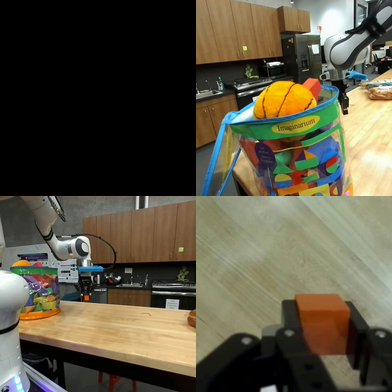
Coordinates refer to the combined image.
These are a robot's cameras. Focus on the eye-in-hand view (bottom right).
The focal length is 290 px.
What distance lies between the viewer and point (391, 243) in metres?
0.275

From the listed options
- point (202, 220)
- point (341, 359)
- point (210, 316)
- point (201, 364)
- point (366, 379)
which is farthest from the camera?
point (341, 359)

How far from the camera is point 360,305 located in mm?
285

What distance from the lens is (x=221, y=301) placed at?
269mm

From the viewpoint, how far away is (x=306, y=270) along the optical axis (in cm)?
27.1

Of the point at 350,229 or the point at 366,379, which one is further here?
the point at 350,229

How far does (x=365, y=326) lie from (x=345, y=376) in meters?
0.172

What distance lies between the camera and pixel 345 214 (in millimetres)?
264

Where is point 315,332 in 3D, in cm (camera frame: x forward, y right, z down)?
(15.4, 1.1, 2.0)

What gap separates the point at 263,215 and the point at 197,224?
0.060m

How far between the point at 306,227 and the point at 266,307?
83 mm

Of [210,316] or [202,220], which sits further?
[210,316]

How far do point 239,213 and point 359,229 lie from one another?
4.33 inches

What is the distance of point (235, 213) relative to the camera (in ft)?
0.828

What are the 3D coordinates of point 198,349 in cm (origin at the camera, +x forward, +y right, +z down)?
(27.6, -9.5, 5.5)

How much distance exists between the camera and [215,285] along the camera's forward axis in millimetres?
264

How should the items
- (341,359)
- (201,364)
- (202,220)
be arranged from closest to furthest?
1. (201,364)
2. (202,220)
3. (341,359)

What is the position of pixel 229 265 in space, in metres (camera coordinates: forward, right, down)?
(0.262, -0.060, -0.027)

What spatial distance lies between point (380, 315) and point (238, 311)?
0.138 meters

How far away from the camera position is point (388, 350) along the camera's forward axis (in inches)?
4.70

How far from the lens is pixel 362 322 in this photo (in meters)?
0.146

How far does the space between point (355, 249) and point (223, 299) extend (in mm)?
133
